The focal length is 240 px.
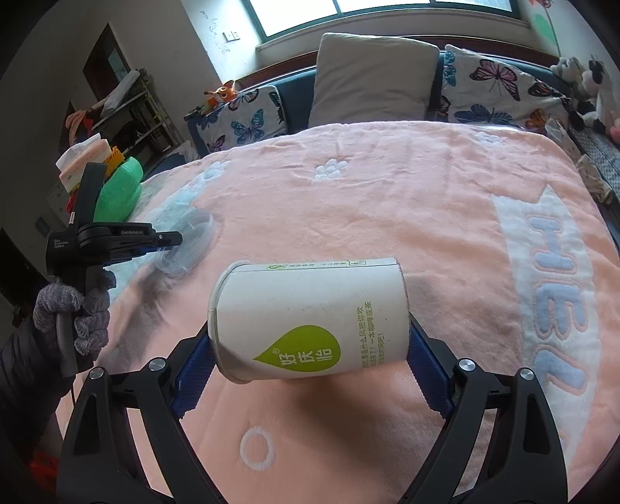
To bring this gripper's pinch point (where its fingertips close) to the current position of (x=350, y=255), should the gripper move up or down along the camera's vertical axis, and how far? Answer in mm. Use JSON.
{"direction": "up", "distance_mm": 32}

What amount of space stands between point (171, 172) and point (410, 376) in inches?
27.10

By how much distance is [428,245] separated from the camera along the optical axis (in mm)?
159

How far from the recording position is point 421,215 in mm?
179

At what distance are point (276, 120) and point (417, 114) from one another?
0.652 metres

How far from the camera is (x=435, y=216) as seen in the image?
0.173 metres

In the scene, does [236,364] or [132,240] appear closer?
[236,364]

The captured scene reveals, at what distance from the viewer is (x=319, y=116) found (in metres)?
0.900

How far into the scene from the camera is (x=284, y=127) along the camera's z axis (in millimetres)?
1062

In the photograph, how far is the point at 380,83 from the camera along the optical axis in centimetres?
70.8

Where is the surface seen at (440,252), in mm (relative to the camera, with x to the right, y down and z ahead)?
(91, 2, 152)

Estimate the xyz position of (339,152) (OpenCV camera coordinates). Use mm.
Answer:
(35, -124, 287)

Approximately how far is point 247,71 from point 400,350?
6.098 ft

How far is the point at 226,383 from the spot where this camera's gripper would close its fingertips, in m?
0.082

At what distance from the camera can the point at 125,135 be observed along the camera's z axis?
1204mm

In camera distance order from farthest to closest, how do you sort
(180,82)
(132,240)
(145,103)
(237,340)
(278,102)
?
(145,103), (180,82), (278,102), (132,240), (237,340)

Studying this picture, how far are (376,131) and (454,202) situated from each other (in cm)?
18.0

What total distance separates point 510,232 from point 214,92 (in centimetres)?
148.8

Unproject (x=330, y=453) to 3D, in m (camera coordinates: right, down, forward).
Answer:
(0.010, 0.109, 0.094)

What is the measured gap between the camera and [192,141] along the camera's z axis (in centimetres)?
135.7

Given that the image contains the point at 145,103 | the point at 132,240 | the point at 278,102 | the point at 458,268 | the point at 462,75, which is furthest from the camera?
the point at 145,103

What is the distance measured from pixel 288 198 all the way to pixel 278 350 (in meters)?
0.190

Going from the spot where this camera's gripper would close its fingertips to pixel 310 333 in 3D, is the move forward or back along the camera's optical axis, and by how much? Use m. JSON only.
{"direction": "back", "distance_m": 0.037}

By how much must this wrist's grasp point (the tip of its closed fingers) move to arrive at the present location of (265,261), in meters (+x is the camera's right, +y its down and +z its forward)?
(-0.041, -0.027, 0.073)

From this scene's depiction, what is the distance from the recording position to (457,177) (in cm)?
19.3

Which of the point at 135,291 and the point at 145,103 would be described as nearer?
the point at 135,291

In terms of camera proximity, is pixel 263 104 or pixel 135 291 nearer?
pixel 135 291
